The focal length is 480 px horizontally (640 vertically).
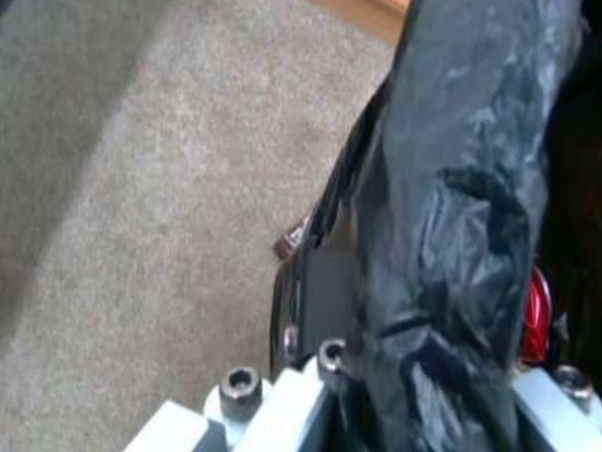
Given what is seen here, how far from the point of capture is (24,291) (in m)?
0.491

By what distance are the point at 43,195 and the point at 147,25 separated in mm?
239

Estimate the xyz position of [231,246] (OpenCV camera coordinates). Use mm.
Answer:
(-82, 18, 582)

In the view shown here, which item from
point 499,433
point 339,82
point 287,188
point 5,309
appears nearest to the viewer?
point 499,433

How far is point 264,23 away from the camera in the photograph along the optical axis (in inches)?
29.50

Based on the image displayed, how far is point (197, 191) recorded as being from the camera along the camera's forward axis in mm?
597

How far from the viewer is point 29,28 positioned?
61.4 centimetres

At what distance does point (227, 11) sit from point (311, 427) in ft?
2.346

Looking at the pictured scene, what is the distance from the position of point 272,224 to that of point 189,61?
0.699ft

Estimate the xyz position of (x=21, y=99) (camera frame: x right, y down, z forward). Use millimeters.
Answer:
(-323, -110, 572)

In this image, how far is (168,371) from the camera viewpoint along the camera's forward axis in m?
0.502

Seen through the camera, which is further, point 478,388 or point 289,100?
point 289,100

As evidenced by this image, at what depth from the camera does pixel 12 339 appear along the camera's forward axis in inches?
18.52

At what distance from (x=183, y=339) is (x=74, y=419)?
0.379 feet

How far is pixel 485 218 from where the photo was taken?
0.072 meters

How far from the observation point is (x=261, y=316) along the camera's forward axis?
55.6cm

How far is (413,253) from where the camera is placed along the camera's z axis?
7.2 cm

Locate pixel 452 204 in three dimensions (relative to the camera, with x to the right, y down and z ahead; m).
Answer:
(0.023, -0.003, 0.073)

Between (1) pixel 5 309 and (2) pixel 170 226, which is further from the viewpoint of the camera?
(2) pixel 170 226

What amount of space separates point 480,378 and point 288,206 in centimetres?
56.4

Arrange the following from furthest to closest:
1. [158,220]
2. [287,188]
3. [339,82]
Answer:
1. [339,82]
2. [287,188]
3. [158,220]

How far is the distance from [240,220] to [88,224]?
17.0 cm

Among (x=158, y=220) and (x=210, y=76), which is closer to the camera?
(x=158, y=220)
